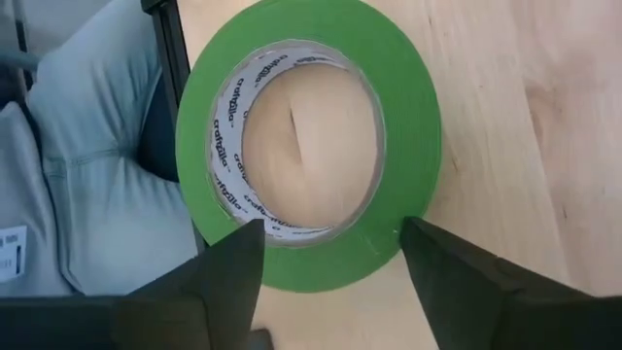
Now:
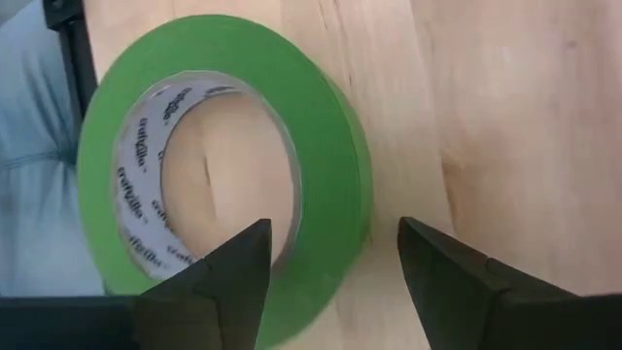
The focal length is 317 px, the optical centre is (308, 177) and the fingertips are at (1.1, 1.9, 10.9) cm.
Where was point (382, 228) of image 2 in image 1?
[465, 154]
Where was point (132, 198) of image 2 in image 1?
[221, 149]
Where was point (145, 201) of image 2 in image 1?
[229, 153]
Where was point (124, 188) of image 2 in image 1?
[216, 138]
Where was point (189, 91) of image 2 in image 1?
[283, 58]
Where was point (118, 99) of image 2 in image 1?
[224, 58]
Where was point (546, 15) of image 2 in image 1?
out of view
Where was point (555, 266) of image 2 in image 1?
out of view
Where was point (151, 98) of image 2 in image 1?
[253, 60]
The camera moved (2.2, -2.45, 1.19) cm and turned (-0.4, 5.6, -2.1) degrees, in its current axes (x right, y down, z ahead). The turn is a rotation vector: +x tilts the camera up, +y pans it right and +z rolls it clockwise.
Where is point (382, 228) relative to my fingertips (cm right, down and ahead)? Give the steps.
Same point in image 1: (465, 154)
Lens distortion: small
Without the rotation = (465, 154) rotated by (0.4, -5.6, 2.1) degrees = (429, 158)
Shift in y = 158 - 228 = -70 px
Pixels from centre = 158 - 177 = -19 px
Depth = (focal length · move down - pixels from centre · move ahead) / shift = (317 · (-2.45) - (-19) · 1.19) / (-70) = (-776.65 - (-22.61)) / (-70) = -754.04 / (-70) = 10.8 cm
Right of the camera = (x - centre x) · depth / focal length = (382 - 308) · 10.8 / 317 = 2.5 cm
Down from the camera = (y - centre y) · depth / focal length = (228 - 177) · 10.8 / 317 = 1.7 cm
From the fingertips = (right, down, depth) - fingertips = (2.5, 1.7, 10.8) - (1.1, 1.9, 10.9) = (1.4, -0.2, -0.1) cm
Would closing now pinch that exact spot? yes
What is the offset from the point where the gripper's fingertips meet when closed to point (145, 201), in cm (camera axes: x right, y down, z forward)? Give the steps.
Same point in image 1: (229, 153)
Lens distortion: small
Without the rotation = (229, 153) rotated by (0.4, -5.6, 2.1) degrees = (196, 146)
Shift in y = 146 - 201 = -55 px
Pixels from centre = 146 - 177 = -31 px
Depth = (focal length · move down - pixels from centre · move ahead) / shift = (317 · (-2.45) - (-31) · 1.19) / (-55) = (-776.65 - (-36.89)) / (-55) = -739.76 / (-55) = 13.5 cm
Right of the camera = (x - centre x) · depth / focal length = (145 - 308) · 13.5 / 317 = -6.9 cm
Down from the camera = (y - centre y) · depth / focal length = (201 - 177) · 13.5 / 317 = 1.0 cm
From the fingertips = (right, down, depth) - fingertips = (-6.9, 1.0, 13.5) - (1.1, 1.9, 10.9) = (-8.0, -0.9, 2.6) cm
Would closing now pinch that exact spot? no
